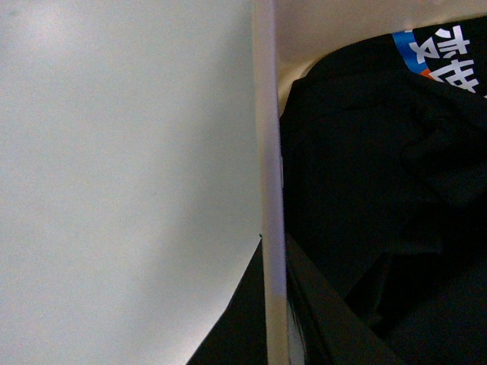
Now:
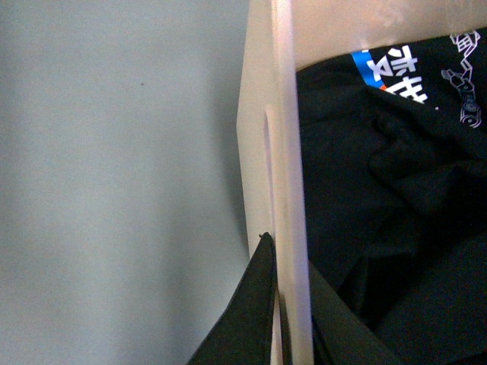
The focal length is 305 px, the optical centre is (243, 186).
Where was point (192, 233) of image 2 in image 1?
[230, 162]
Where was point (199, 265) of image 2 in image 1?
[234, 195]
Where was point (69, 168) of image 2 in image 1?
[104, 76]
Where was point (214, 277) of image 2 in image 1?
[248, 209]
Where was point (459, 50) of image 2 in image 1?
out of view
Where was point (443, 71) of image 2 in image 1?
out of view
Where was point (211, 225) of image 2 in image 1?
[251, 155]
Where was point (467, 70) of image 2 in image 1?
out of view
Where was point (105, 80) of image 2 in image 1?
out of view
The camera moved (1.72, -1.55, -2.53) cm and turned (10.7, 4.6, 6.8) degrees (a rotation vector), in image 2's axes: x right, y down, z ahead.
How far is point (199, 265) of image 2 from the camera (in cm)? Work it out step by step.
In image 1: (234, 195)
Lens distortion: small
Corrected for the turn = (234, 195) rotated by (-10.7, -4.6, -6.8) degrees = (213, 256)
Shift in x = 213 − 199 = 14 px
Pixels from centre = 213 − 243 = -30 px
Depth = (focal length × move right − pixels from centre × move ahead) / shift = (305 × 1.72 − (-30) × (-2.53)) / 14 = (524.6 − 75.9) / 14 = 448.7 / 14 = 32.0 cm
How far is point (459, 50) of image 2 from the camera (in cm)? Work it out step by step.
In image 1: out of view, so can't triangulate
Estimated depth ≈ 23.7 cm
